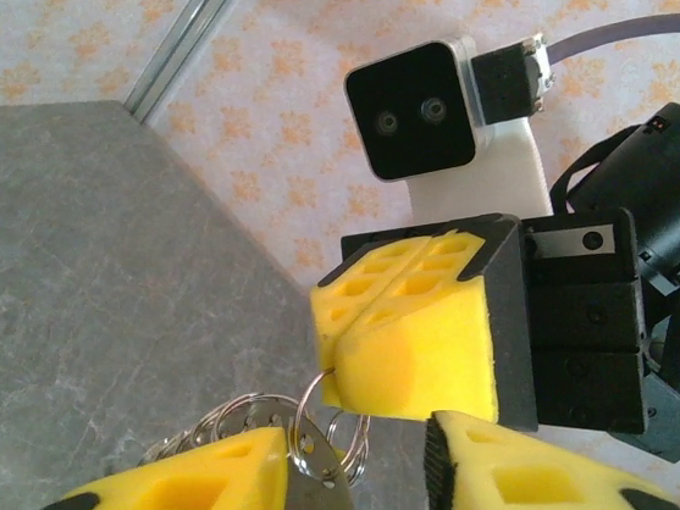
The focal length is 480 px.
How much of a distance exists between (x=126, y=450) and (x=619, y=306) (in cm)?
40.0

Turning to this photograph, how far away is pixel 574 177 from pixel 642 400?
220 millimetres

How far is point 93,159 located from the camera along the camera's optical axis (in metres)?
0.596

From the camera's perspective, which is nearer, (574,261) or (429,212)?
(574,261)

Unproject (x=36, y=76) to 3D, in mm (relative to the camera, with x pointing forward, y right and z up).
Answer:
(552, -347, 204)

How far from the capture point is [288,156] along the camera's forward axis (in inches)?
27.85

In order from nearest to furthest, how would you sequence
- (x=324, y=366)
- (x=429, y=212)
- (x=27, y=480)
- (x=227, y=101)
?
(x=324, y=366)
(x=429, y=212)
(x=27, y=480)
(x=227, y=101)

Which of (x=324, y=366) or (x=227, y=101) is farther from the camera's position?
(x=227, y=101)

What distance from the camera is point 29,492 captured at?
1.113 ft

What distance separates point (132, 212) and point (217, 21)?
0.297 metres

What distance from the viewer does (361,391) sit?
0.098 metres

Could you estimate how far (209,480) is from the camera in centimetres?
7.1

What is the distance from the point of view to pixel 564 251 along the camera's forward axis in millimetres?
152

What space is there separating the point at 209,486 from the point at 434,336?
0.053 metres

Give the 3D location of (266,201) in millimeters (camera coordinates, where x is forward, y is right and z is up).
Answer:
(743, -112, 82)

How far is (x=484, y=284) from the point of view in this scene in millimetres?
107

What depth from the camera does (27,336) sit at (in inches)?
16.00

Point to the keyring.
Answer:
[338,443]
